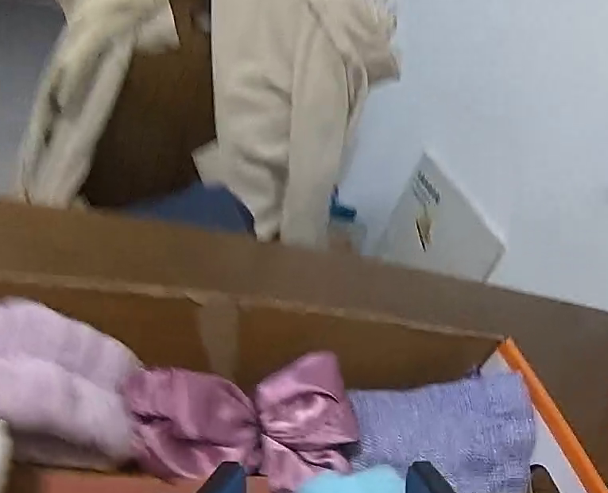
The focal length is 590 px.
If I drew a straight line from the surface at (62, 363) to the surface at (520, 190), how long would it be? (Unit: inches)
approx. 41.0 in
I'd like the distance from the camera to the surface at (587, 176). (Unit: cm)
approx. 95.3 cm
